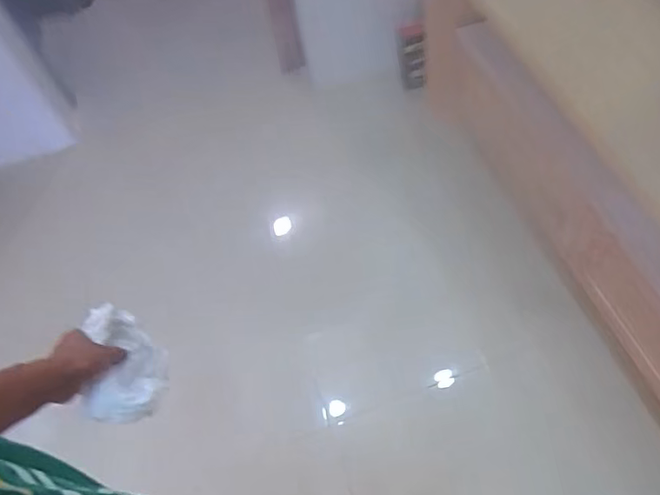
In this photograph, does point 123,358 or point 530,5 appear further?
point 530,5

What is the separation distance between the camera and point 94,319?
757mm

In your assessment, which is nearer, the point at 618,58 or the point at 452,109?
the point at 618,58

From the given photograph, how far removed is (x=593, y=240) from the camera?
1252mm

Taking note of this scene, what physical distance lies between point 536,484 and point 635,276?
603 millimetres

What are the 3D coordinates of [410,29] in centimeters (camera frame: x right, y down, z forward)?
(29.0, -75.8, 184.5)

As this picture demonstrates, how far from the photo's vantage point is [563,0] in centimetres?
126.1

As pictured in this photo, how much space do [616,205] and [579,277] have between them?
22.4cm

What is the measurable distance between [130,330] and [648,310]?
1.070 m

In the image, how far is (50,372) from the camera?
2.023 feet

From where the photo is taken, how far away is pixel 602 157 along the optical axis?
1.201 metres

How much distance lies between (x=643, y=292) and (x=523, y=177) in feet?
1.436

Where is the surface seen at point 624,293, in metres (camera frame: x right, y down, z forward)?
(0.706, 0.110, 1.204)

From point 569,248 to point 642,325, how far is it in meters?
0.261

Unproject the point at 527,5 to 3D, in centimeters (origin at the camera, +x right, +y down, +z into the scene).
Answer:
(52.3, -63.4, 136.3)

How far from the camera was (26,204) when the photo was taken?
2.157 m

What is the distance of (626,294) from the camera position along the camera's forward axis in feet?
3.939

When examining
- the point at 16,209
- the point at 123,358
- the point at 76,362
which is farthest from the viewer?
the point at 16,209

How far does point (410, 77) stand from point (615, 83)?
1033mm

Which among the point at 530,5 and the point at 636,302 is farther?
the point at 530,5

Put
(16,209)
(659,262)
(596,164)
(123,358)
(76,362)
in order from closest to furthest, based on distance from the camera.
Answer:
1. (76,362)
2. (123,358)
3. (659,262)
4. (596,164)
5. (16,209)

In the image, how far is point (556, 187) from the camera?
1.324 metres

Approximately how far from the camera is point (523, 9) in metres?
1.371
